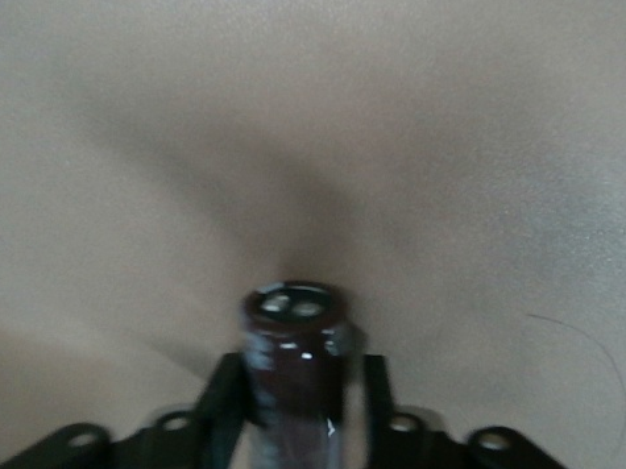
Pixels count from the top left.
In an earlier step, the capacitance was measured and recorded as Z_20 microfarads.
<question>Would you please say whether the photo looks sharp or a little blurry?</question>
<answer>The photo looks a little blurry.</answer>
<question>between the capacitor seen at (295, 395) and pixel (99, 372) which is further from camera</question>
<answer>Pixel (99, 372) is farther.</answer>
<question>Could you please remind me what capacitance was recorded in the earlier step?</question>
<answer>The recorded capacitance was Z_20 microfarads.</answer>
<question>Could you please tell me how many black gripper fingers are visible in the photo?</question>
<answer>There are two black gripper fingers visible.</answer>
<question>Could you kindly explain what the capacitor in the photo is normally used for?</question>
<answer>A capacitor is normally used to store and release electrical charge in a circuit.</answer>
<question>quick check: pixel (567, 282) or pixel (618, 95) closer to cam?</question>
<answer>I'd say pixel (618, 95).</answer>
<question>Let me know the depth of pixel (224, 299).</question>
<answer>159 millimeters, roughly.</answer>
